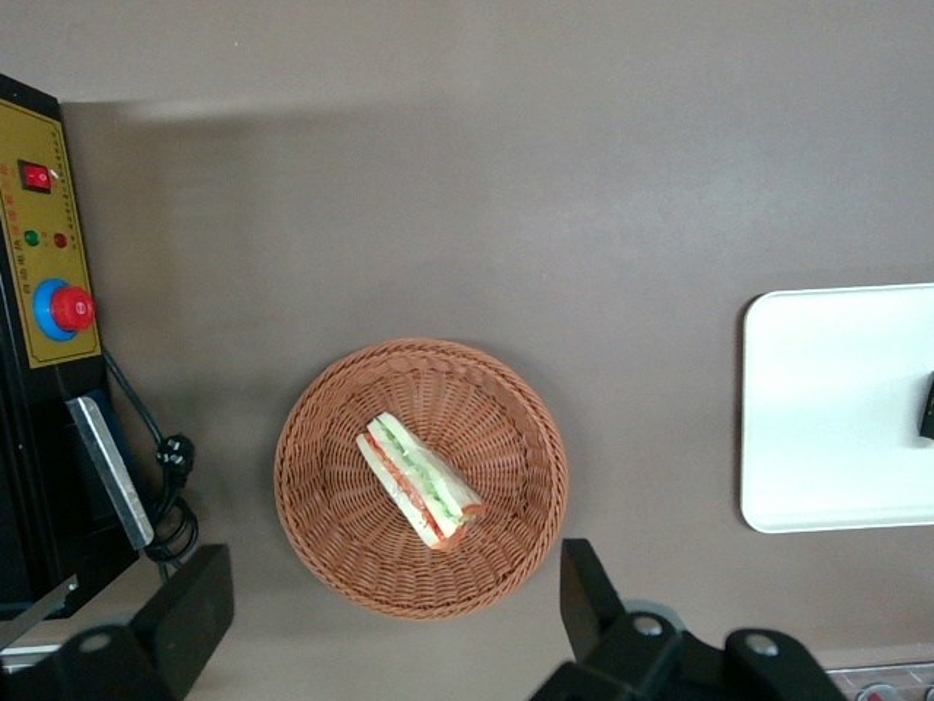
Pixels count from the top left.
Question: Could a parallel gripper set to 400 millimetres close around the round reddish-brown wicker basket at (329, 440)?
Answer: Yes

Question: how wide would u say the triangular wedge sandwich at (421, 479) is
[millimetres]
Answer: It measures about 59 millimetres.

